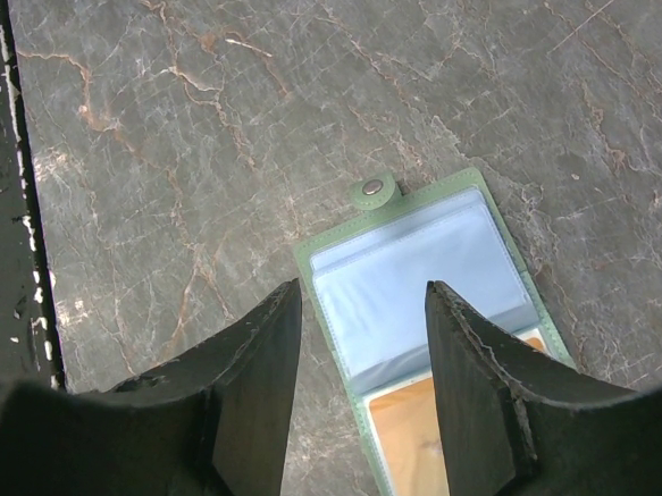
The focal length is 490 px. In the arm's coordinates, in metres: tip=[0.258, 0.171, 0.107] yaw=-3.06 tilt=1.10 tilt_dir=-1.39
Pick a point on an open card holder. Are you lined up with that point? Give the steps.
Open card holder: pixel (434, 258)
Where the gripper would land if lowered vertically: (398, 307)
Error right in the image ≈ 0.018 m
Error up in the image ≈ 0.024 m
Image right, in the arm's axes = (cos(yaw), sin(yaw)) = (cos(-3.06), sin(-3.06)) = (-0.997, -0.082)
Image up, in the arm's axes = (-sin(yaw), cos(yaw)) = (0.082, -0.997)
Move = error right * image right + error up * image up = 0.018 * (-0.997, -0.082) + 0.024 * (0.082, -0.997) = (-0.016, -0.025) m
Goal = tip + move = (0.258, 0.171) + (-0.016, -0.025) = (0.242, 0.146) m
Length of the move = sqrt((-0.016)^2 + (-0.025)^2) = 0.030 m
Lined up (within 0.02 m)? 0.030 >= 0.02, so no
